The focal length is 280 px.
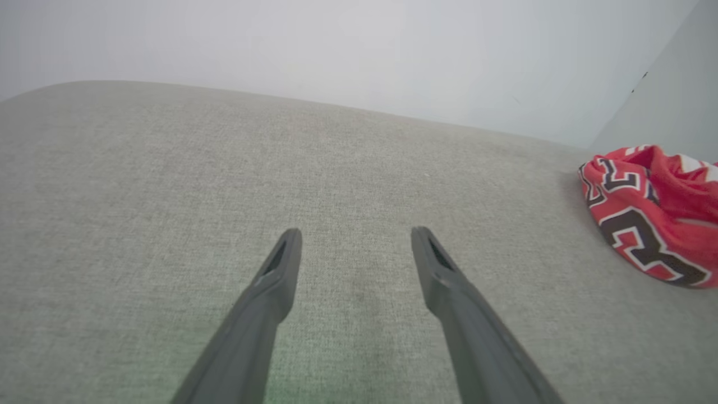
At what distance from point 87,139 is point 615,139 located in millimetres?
909

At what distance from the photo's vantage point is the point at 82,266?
13.8cm

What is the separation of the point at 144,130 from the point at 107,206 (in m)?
0.102

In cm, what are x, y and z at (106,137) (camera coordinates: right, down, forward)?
(-21.0, -4.9, 22.5)

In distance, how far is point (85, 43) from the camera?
1.391 ft

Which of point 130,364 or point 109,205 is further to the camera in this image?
point 109,205

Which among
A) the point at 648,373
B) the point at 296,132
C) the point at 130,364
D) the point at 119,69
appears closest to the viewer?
the point at 130,364

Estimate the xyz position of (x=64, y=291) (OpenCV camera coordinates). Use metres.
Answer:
(-0.143, 0.047, 0.128)

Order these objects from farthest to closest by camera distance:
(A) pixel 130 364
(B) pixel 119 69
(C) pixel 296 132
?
(B) pixel 119 69
(C) pixel 296 132
(A) pixel 130 364

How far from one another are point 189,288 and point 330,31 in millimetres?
448

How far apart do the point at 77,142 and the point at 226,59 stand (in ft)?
1.025

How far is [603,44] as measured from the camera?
506 millimetres

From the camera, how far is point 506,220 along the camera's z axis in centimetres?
21.9

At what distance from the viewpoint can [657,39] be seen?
50.7 centimetres

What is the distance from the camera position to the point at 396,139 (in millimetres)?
302

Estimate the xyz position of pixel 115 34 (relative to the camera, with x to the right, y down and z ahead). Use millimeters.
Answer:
(-387, -258, 423)

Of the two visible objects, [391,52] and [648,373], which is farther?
[391,52]

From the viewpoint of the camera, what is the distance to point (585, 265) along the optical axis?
19.8 centimetres

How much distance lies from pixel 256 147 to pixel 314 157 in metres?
0.051

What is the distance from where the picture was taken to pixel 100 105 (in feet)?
0.876

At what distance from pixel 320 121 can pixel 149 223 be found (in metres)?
0.194

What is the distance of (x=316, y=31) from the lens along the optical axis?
17.74 inches

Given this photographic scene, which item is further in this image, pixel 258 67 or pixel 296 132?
pixel 258 67
